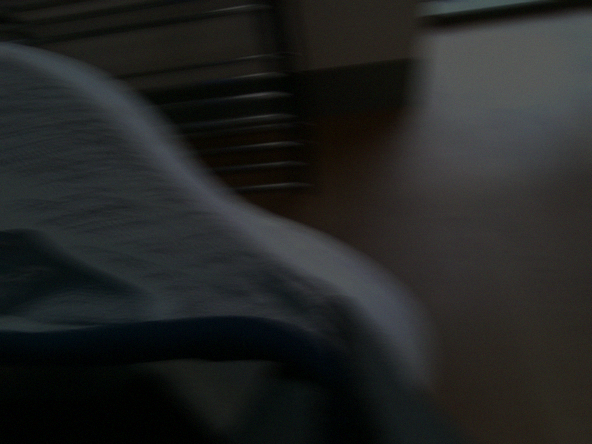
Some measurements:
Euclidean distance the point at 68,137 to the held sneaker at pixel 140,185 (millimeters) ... 33
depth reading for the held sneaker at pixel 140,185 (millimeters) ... 117
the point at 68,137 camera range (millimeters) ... 123
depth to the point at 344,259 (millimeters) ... 144
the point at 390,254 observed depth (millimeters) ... 643
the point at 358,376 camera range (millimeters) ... 70
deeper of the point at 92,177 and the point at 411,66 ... point at 411,66
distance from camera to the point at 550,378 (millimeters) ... 517
